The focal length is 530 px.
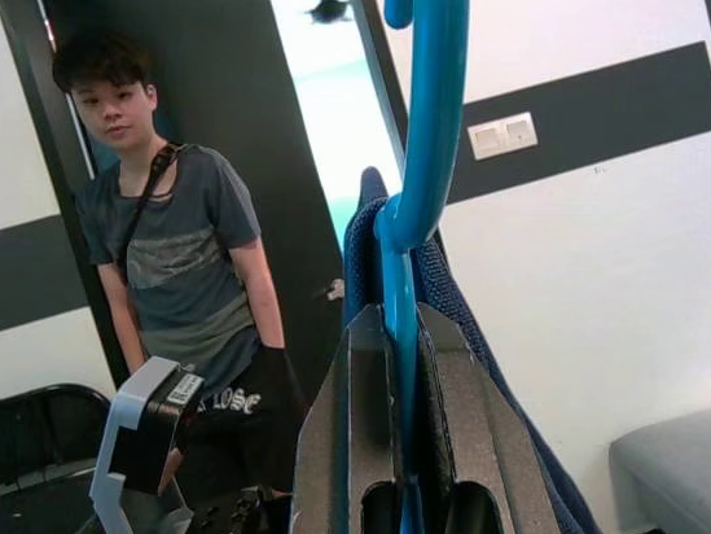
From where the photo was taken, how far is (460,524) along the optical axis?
7.0cm

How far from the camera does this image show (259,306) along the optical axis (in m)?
1.16

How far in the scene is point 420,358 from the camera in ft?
0.29

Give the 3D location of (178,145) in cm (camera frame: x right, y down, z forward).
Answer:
(-39.6, -27.2, 115.2)

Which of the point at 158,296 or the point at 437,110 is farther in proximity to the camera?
the point at 158,296

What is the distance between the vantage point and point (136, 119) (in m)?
1.06

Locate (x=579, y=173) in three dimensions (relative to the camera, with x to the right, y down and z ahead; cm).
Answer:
(54.4, -23.0, 125.4)

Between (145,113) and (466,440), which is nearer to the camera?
(466,440)

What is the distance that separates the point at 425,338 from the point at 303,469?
30mm

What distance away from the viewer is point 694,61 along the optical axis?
1.25 meters

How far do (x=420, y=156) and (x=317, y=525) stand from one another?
0.162ft

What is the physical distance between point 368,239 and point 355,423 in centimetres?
5.0

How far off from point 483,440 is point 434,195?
35mm

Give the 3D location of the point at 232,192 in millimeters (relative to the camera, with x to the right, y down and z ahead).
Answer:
(-267, -164, 1127)

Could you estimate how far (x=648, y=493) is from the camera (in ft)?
3.68

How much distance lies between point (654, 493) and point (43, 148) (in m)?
1.50

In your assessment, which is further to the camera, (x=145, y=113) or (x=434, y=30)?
(x=145, y=113)

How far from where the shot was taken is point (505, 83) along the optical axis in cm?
122.6

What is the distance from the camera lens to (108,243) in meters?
1.15

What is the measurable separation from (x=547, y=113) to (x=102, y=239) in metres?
1.07

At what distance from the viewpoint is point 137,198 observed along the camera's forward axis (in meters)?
1.13
